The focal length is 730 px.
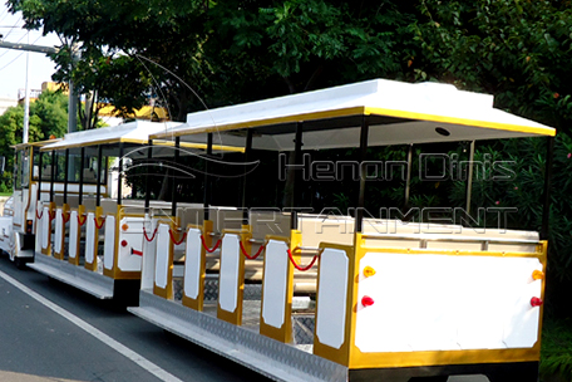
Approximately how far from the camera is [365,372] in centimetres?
513

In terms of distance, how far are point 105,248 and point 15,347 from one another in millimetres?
2736

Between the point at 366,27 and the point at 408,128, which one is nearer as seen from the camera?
the point at 408,128

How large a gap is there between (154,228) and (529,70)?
525 cm

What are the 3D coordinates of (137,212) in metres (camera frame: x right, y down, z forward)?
(-2.06, 0.30, 10.13)

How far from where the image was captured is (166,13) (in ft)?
42.8

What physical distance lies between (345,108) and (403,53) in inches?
276

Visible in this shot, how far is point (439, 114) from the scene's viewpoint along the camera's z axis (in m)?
5.50

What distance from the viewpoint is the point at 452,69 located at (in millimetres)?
10342

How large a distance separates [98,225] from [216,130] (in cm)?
378

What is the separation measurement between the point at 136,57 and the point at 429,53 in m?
9.81

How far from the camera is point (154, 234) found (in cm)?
888

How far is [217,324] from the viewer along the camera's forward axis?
7088 millimetres

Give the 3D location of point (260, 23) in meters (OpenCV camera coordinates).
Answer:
(-0.42, -2.74, 11.84)

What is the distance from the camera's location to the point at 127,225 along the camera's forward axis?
32.3ft

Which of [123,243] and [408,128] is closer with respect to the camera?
[408,128]

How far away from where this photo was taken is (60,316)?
9625 mm

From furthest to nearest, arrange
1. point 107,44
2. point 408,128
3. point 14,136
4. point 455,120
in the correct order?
point 14,136 > point 107,44 > point 408,128 > point 455,120

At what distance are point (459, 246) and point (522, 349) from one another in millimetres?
999

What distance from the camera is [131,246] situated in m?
9.81

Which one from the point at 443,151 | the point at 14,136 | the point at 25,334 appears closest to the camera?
the point at 25,334

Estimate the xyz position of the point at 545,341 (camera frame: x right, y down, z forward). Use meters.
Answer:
(2.77, 1.61, 7.72)

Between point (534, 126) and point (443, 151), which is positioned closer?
point (534, 126)
